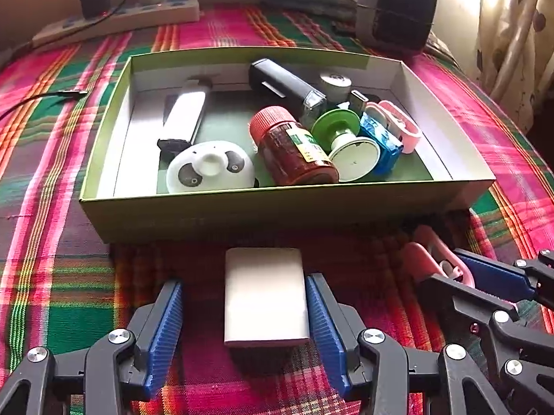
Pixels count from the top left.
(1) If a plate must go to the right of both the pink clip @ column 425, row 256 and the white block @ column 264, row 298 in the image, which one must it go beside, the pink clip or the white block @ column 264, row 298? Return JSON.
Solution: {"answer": "the pink clip"}
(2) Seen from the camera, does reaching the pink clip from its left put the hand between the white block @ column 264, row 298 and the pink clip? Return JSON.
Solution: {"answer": "yes"}
